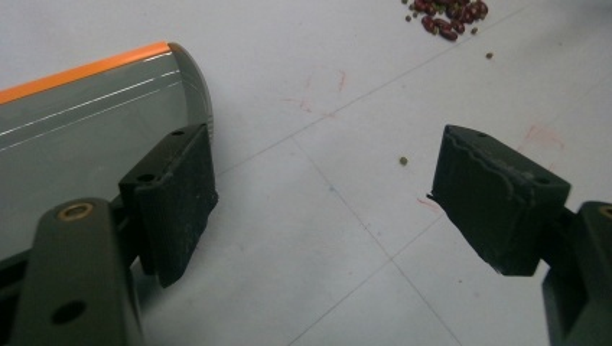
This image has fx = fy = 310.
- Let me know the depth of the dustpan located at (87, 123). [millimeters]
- I'd say 181 mm.
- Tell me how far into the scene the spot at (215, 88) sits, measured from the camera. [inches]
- 8.0 in or so.
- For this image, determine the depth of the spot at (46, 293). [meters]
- I'd say 0.051 m.
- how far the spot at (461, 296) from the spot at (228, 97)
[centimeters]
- roughly 17.7 cm
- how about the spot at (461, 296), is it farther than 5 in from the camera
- yes
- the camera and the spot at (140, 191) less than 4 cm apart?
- no
